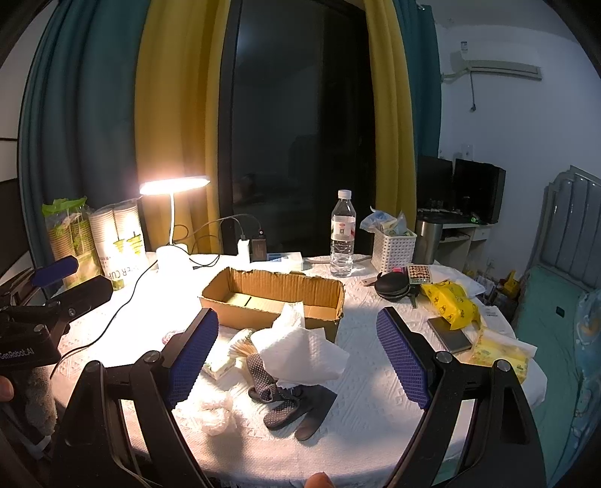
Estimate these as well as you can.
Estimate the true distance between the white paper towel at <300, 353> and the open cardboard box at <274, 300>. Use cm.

24.4 centimeters

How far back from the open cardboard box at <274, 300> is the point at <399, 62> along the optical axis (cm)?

32.3 centimeters

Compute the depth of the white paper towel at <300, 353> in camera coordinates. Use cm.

26.2 centimeters

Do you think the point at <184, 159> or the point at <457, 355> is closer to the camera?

The point at <457, 355>

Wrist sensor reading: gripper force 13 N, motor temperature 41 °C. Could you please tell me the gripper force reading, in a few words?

It's 13 N.

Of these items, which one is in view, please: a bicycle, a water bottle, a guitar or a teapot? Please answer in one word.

Bottle

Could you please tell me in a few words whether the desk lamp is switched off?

No, it's lit.

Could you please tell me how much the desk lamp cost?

Can't tell from the photo.

